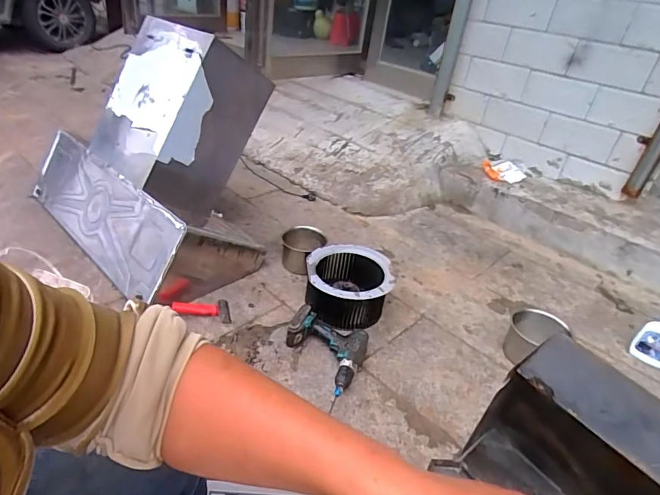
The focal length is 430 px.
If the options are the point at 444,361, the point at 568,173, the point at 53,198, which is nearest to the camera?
the point at 444,361

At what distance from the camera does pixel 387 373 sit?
3.694 feet

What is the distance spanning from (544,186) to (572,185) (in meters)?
0.143

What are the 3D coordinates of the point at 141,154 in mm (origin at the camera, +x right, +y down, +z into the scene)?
(-583, -288, 1303)

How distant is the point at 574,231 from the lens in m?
1.769

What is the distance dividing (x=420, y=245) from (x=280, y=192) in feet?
2.082

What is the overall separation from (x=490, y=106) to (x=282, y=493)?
2.069 meters

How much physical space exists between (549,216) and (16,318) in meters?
1.887

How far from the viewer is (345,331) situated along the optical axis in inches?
47.43

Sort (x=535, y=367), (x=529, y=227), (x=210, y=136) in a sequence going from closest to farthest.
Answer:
1. (x=535, y=367)
2. (x=210, y=136)
3. (x=529, y=227)

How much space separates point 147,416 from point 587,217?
1.857 metres

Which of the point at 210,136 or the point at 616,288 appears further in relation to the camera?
the point at 616,288

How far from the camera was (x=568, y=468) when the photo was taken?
37.8cm

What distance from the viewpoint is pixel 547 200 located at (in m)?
1.878

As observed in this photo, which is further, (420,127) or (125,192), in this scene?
(420,127)

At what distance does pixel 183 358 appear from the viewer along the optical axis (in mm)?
315

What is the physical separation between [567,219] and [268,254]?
1.192 metres

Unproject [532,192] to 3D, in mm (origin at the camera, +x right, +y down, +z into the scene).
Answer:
(862, -234, 1915)

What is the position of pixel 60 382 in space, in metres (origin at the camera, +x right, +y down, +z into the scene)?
(-0.164, 0.082, 0.254)

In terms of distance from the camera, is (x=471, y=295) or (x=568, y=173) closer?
(x=471, y=295)

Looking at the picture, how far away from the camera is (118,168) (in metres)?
1.357

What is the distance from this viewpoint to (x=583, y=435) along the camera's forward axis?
1.183 feet

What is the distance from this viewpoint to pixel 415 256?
1.622 m
